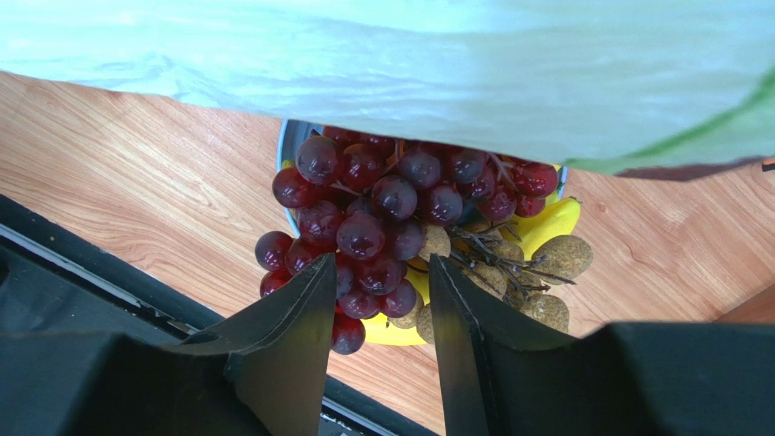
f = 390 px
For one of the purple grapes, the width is 2 cm.
